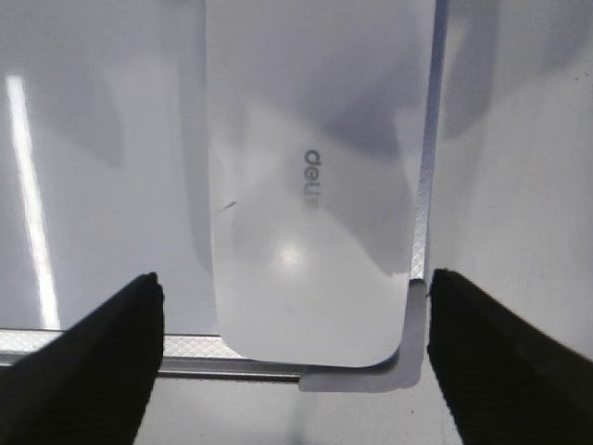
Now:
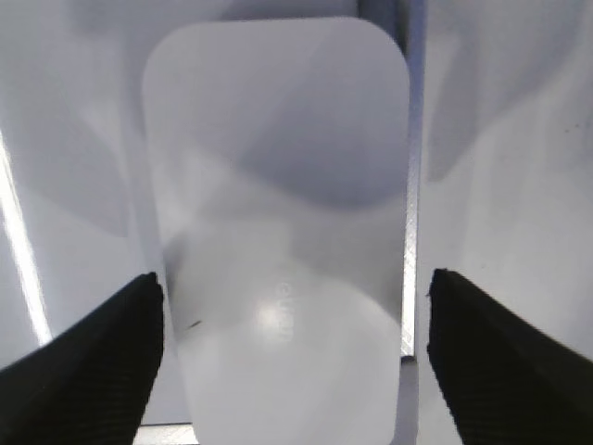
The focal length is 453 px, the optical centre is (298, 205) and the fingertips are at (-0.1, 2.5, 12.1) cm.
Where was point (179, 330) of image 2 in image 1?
[215, 211]
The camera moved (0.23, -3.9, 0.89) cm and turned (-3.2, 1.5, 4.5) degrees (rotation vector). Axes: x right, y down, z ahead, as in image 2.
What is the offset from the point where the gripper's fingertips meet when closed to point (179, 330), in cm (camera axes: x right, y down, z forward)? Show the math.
Same point in image 1: (215, 211)
Lens distortion: small
Without the rotation = (215, 211) rotated by (3.2, -1.5, -4.5) degrees = (202, 193)
Parallax in y = 193 - 330 = -137 px
Pixels from centre = 193 - 205 = -12 px
Depth = (focal length × move down - pixels from centre × move ahead) / parallax = (453 × (-3.9) - (-12) × 0.89) / (-137) = (-1766.7 - (-10.68)) / (-137) = -1756.02 / (-137) = 12.8 cm
Right of the camera = (x - centre x) × depth / focal length = (179 - 298) × 12.8 / 453 = -3.4 cm
Down from the camera = (y - centre y) × depth / focal length = (330 - 205) × 12.8 / 453 = 3.5 cm
From the fingertips = (right, down, depth) - fingertips = (-3.4, 3.5, 12.8) - (-0.1, 2.5, 12.1) = (-3.3, 1.0, 0.7) cm
Is that point where the fingertips would close? maybe
